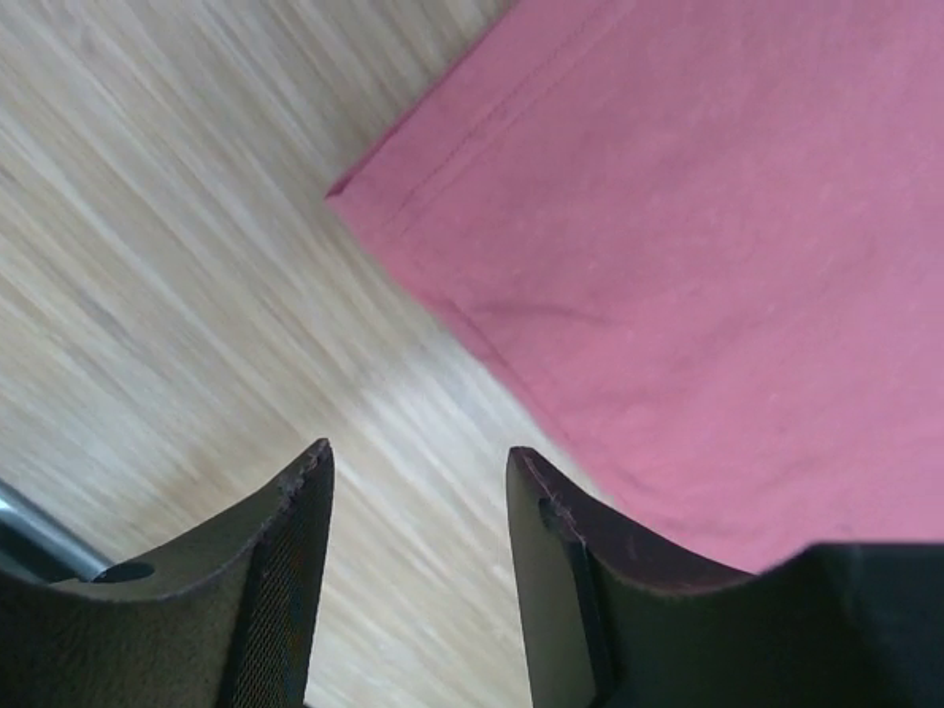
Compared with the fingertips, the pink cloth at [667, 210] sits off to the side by 7.1 cm to the right.
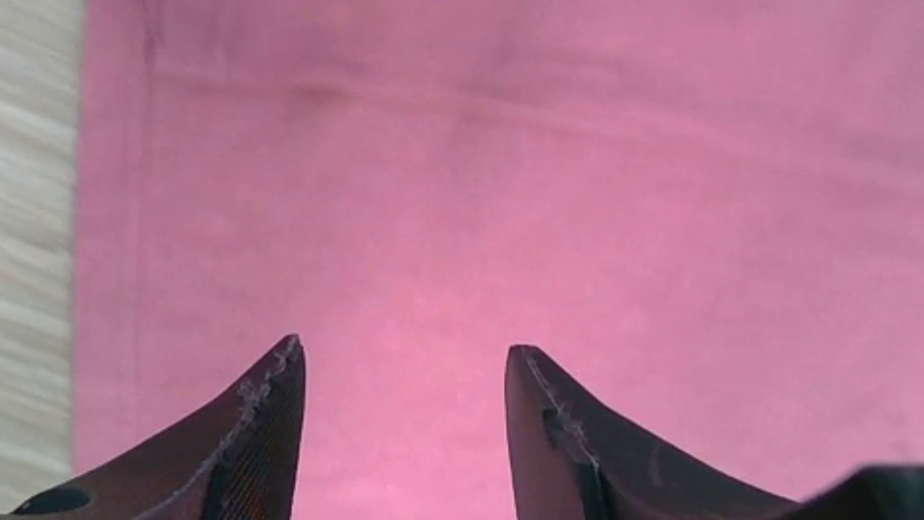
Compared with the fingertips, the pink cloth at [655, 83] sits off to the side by 7.0 cm to the right.
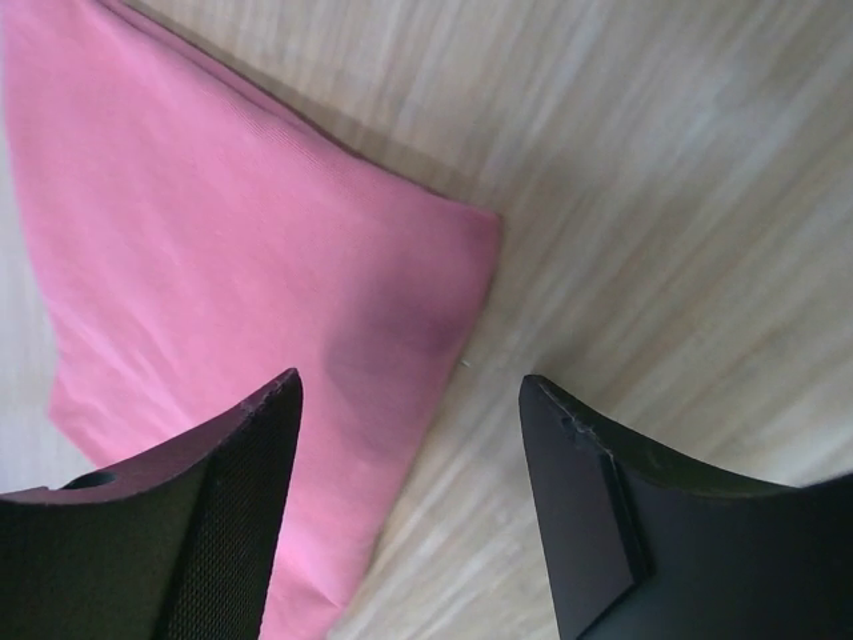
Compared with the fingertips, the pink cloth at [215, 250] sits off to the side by 7.0 cm to the left.
